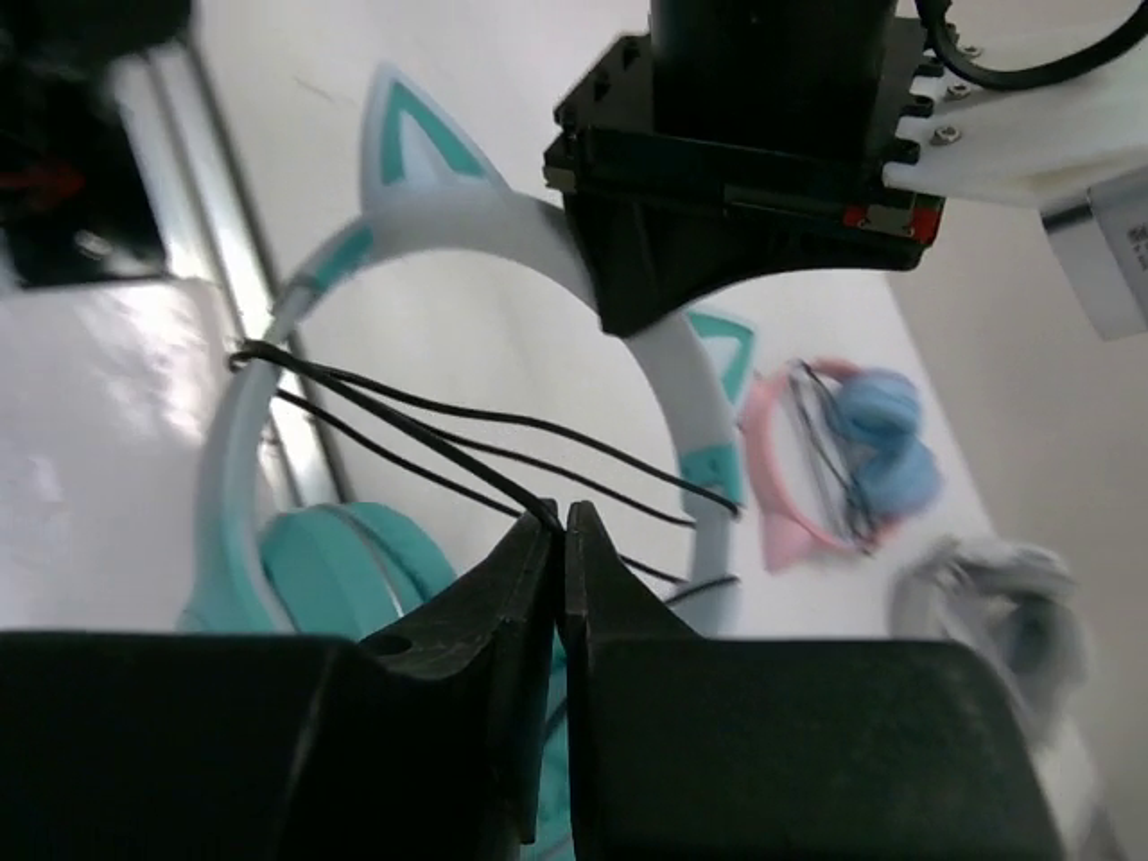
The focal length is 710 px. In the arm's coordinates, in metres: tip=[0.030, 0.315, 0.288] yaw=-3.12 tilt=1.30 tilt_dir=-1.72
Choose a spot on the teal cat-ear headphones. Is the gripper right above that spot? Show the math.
Teal cat-ear headphones: at (417, 171)
Where the gripper would land: (303, 629)
Offset right in the picture: about -0.028 m (measured in the arm's xy plane; from this camera angle, the point appears right of the landing spot)
Offset up in the picture: about 0.115 m
Picture right, in the arm's axes = (cos(yaw), sin(yaw)) = (cos(-3.12), sin(-3.12)) = (-1.000, -0.022)
Picture up, in the arm's axes = (-sin(yaw), cos(yaw)) = (0.022, -1.000)
Move = offset right * picture right + offset up * picture up = -0.028 * (-1.000, -0.022) + 0.115 * (0.022, -1.000) = (0.031, -0.114) m
Target = tip + move = (0.030, 0.315) + (0.031, -0.114) = (0.061, 0.201) m
Distance to move = sqrt(0.031^2 + (-0.114)^2) = 0.118 m
Lined up (within 0.02 m)? 0.118 >= 0.02, so no
